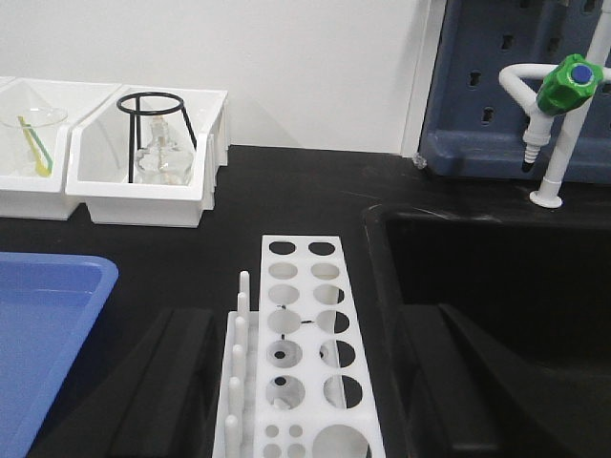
Input: Which is further off, point (451,378) or point (197,214)?
A) point (451,378)
B) point (197,214)
Output: B
Input: Tell me the distance between the camera and point (577,224).
A) 112 cm
B) 64 cm
C) 37 cm
D) 22 cm
Output: B
Input: Find the depth of point (500,394).
A) 39 cm
B) 8 cm
C) 13 cm
D) 23 cm
Output: B
Input: How far does point (519,206) lie from the point of view of this shot?
A) 129 cm
B) 67 cm
Output: B
